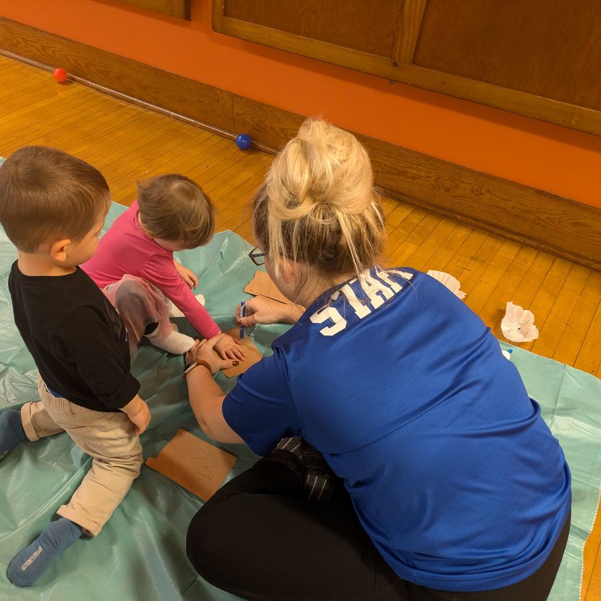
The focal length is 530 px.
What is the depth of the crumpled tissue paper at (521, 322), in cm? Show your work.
Endpoints: (512, 302), (512, 342)
Actual span ≈ 14.0 cm
Span in pixels = 342 - 302 = 40 px
Distance = focal length * actual span / span in pixels = 530 * 14.0 / 40 = 185.5 cm
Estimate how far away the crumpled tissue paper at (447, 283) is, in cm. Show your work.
Endpoints: (429, 269), (465, 297)
Actual span ≈ 17.0 cm
Span in pixels = sqrt((465 - 429)^2 + (297 - 269)^2) = 46 px
Distance = focal length * actual span / span in pixels = 530 * 17.0 / 46 = 195.9 cm
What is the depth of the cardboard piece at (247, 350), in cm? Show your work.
Endpoints: (236, 326), (236, 376)
Actual span ≈ 15.8 cm
Span in pixels = 376 - 326 = 50 px
Distance = focal length * actual span / span in pixels = 530 * 15.8 / 50 = 167.5 cm
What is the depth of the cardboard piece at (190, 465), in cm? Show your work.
Endpoints: (164, 446), (223, 482)
Actual span ≈ 18.3 cm
Span in pixels = sqrt((223 - 164)^2 + (482 - 446)^2) = 69 px
Distance = focal length * actual span / span in pixels = 530 * 18.3 / 69 = 140.6 cm
